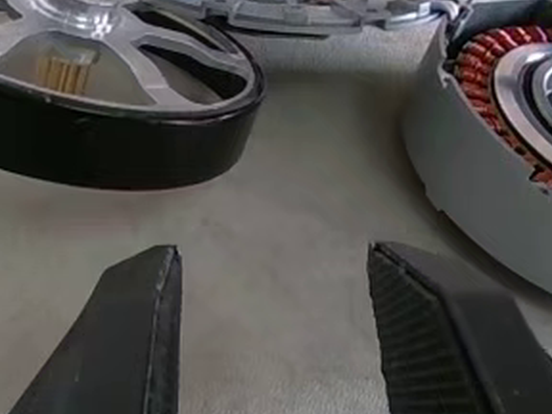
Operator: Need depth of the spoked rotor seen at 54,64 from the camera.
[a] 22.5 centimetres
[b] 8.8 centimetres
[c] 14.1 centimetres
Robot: c
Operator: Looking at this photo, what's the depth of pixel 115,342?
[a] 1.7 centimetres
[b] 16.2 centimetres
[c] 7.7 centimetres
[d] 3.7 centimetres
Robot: c
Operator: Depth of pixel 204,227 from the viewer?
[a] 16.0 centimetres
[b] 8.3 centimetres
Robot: a
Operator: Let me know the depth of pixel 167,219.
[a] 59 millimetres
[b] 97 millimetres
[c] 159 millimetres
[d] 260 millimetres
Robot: c
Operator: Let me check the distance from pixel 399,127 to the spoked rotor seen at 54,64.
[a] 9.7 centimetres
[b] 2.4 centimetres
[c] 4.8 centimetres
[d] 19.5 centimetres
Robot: a
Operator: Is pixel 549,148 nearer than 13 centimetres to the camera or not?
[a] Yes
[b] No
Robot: b
